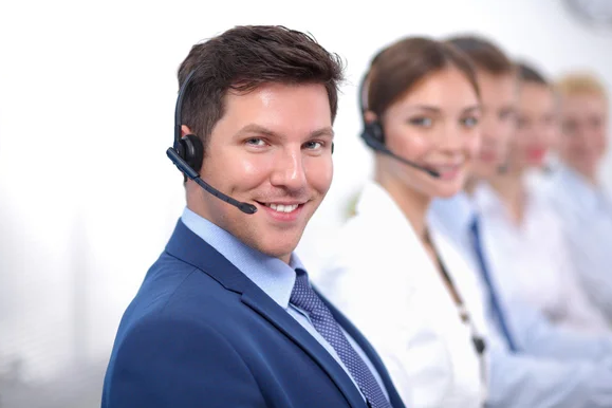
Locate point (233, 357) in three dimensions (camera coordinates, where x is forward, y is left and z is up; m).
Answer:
(0.81, 0.08, -0.17)

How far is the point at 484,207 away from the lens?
2256 millimetres

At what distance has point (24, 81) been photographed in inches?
60.2

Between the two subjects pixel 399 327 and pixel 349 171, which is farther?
pixel 349 171

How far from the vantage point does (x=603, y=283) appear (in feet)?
9.10

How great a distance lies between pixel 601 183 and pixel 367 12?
1705mm

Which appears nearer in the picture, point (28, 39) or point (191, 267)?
point (191, 267)

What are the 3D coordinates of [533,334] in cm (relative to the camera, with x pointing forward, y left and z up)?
(199, -60, -34)

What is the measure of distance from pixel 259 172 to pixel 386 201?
557mm

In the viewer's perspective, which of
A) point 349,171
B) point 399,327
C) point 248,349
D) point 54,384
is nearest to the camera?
point 248,349

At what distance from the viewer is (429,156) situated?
4.83 feet

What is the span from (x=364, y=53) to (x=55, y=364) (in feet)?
3.30

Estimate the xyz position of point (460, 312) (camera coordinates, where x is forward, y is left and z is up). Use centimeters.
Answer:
(153, -31, -22)

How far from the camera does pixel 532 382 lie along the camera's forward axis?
1623 millimetres

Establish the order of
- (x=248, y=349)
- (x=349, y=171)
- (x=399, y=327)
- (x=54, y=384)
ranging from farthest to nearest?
(x=349, y=171) → (x=54, y=384) → (x=399, y=327) → (x=248, y=349)

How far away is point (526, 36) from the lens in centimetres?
309

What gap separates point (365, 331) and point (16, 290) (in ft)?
2.46

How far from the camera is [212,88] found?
938mm

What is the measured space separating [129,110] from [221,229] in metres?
0.76

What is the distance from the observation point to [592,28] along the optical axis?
353 cm

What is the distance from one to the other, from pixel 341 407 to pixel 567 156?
2.43 metres

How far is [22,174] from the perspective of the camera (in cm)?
154

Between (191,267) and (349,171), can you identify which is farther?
(349,171)
